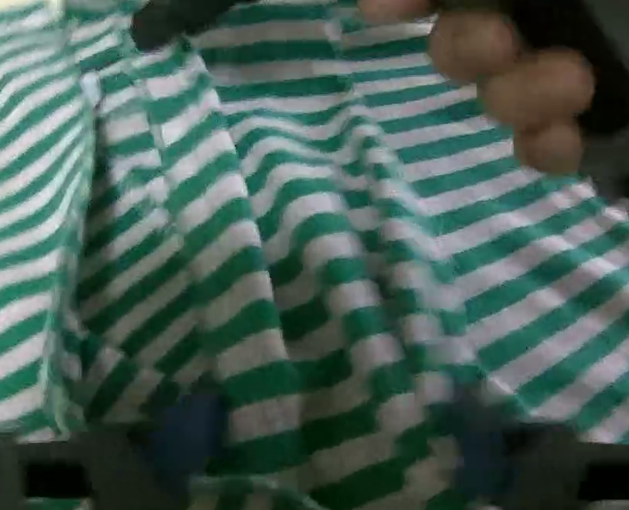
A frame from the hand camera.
In this image, the depth of the surface at (101, 507) is roughly 71 mm.
Straight-line distance, the surface at (384, 32) to the surface at (101, 507): 277 mm.
In this image, the depth of the surface at (294, 108) is roughly 240 mm.
The z-distance from the camera to the surface at (281, 244) is 196 mm.
From where the picture was taken, the surface at (407, 354) is about 178 mm away.
The depth of the surface at (253, 201) is 206 mm.
